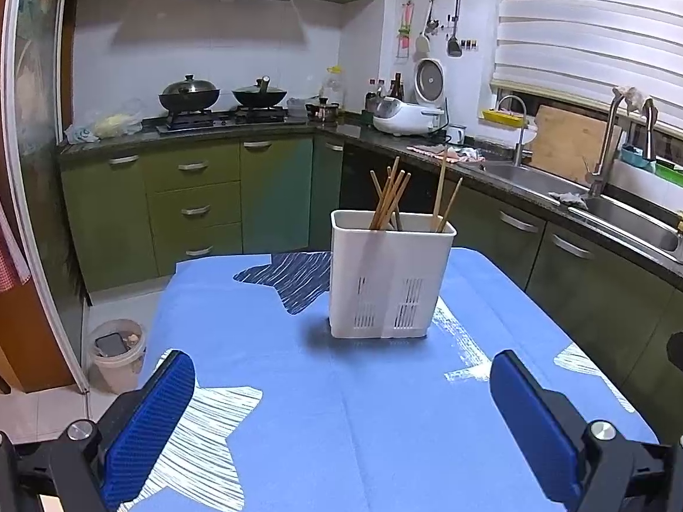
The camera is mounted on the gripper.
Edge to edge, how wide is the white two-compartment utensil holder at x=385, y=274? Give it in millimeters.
137

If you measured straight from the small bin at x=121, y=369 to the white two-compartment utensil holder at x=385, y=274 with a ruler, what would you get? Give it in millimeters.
1109

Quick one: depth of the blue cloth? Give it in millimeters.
295

